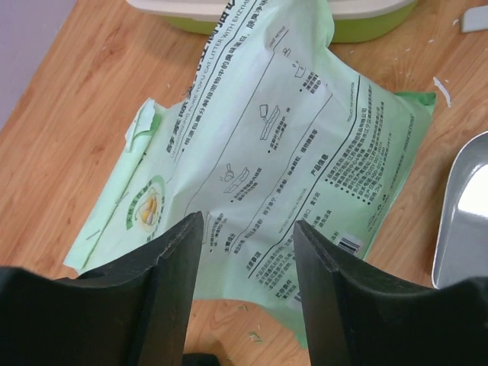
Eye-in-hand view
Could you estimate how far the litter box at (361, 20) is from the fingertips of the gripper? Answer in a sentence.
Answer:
The straight-line distance between the gripper tips and the litter box is 22.1 centimeters.
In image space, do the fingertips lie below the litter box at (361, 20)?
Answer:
Yes.
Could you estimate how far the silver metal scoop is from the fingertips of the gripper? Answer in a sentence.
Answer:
The straight-line distance between the gripper tips and the silver metal scoop is 19.8 centimeters.
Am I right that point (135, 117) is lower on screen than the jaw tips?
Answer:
No.
